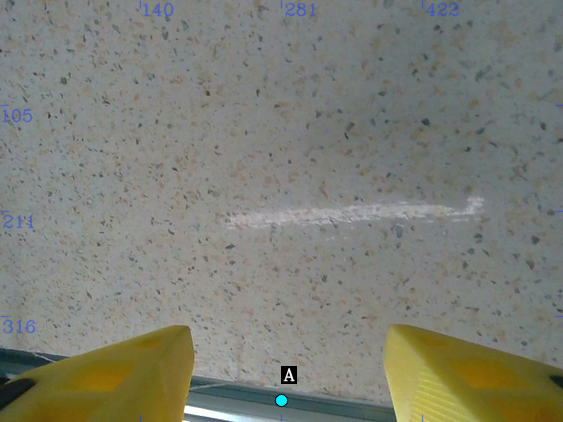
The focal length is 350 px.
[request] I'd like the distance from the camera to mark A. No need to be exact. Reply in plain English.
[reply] From the lens, mark A is about 22 centimeters away.
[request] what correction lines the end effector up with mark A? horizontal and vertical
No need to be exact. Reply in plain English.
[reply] To line the gripper up with mark A, it should move 0 centimeters to the left and 13 centimeters down.
